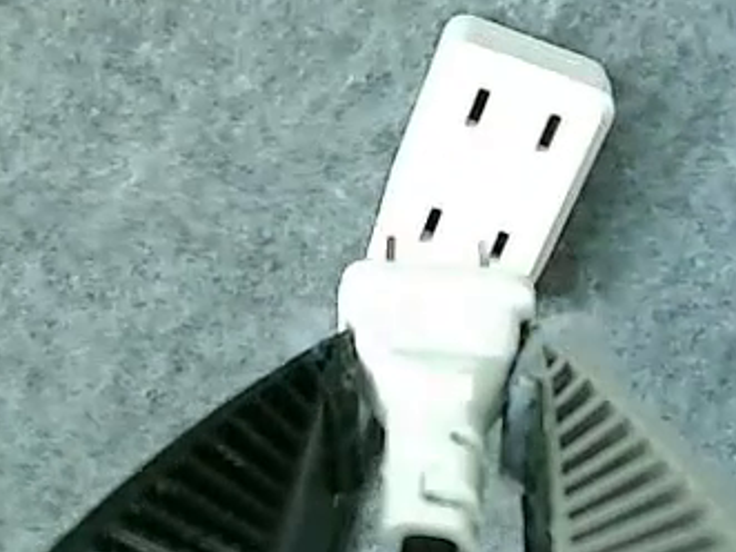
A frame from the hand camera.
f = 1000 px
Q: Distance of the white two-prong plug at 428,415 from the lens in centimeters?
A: ~12.4 cm
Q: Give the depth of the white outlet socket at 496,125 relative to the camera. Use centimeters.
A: ~15.5 cm
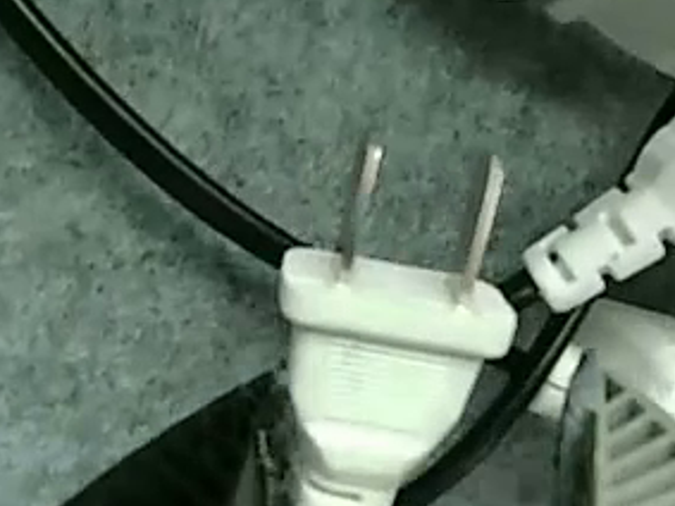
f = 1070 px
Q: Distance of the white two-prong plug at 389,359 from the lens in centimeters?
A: ~11.5 cm
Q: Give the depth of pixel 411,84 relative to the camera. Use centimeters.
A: ~14.6 cm
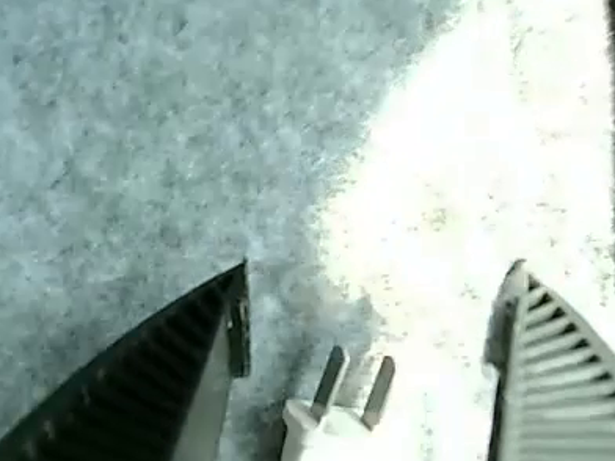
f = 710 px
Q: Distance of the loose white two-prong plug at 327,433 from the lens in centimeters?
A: ~15.2 cm
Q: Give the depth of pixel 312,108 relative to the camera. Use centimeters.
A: ~14.0 cm
